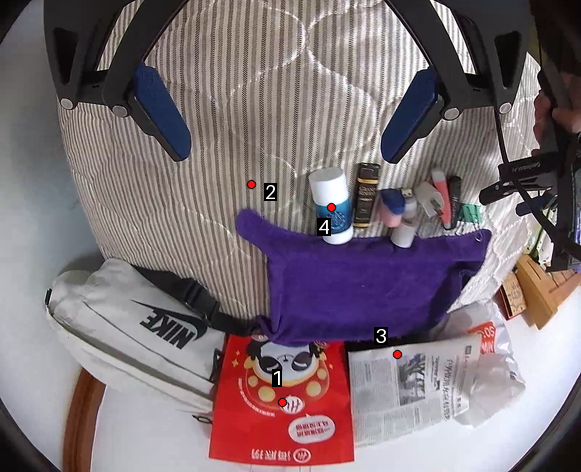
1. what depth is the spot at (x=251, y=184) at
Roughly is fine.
236 mm
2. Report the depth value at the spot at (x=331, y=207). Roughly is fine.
212 mm
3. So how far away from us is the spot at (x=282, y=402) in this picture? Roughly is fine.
282 mm
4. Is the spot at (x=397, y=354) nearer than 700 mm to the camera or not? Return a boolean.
true
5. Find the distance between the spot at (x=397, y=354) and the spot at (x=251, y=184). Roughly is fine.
390 mm
